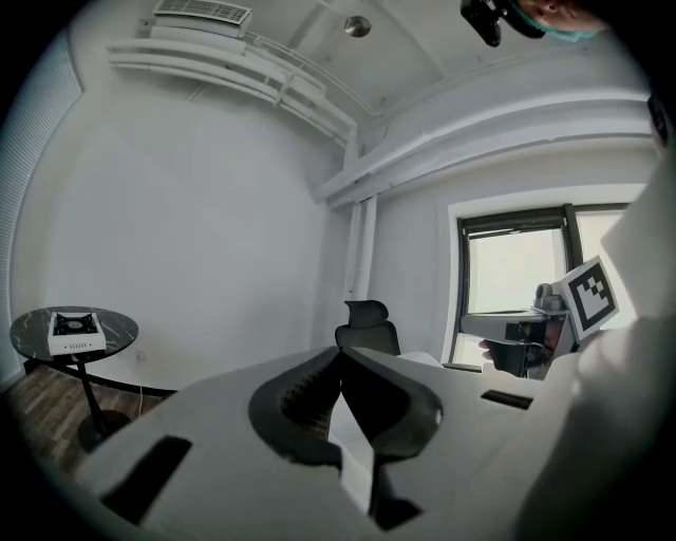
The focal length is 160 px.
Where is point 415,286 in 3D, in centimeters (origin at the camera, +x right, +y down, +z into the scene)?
(61.7, 13.7, 119.6)

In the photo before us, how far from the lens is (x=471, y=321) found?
158 millimetres

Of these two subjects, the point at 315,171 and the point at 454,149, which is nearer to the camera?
the point at 454,149

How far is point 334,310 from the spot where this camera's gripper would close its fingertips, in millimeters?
1766

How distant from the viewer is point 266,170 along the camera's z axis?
1341mm

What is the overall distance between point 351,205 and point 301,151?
2.856 feet

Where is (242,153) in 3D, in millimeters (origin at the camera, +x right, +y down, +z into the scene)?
(-907, -1100, 1179)

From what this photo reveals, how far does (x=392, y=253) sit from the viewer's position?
1.426 metres

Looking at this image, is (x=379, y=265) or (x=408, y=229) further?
(x=379, y=265)

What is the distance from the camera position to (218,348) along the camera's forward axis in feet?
3.494

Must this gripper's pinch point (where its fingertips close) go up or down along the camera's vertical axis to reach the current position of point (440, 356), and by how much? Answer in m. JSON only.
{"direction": "down", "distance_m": 0.559}

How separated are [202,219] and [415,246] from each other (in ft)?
5.776

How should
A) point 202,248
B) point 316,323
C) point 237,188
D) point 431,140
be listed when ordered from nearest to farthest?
point 431,140, point 202,248, point 237,188, point 316,323

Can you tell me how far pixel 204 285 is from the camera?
1034 mm

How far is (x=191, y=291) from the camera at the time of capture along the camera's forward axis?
970mm

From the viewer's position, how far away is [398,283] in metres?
1.323

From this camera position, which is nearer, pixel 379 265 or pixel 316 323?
pixel 379 265

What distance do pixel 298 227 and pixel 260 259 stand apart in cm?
50.0

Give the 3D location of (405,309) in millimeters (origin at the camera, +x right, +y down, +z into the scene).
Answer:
(547, 323, 1232)

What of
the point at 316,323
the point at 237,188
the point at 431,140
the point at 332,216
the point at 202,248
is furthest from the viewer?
the point at 332,216

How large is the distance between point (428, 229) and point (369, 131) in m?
1.556

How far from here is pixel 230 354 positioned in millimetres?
1125

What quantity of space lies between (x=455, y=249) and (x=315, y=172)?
1666 millimetres

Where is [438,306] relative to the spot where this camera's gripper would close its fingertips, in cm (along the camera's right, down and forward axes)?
(71.6, 21.5, 91.4)

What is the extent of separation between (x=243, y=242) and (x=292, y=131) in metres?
1.441

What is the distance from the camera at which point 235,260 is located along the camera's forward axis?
1.190m

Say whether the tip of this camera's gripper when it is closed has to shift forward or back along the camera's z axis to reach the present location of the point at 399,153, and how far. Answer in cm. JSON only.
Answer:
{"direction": "forward", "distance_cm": 76.7}
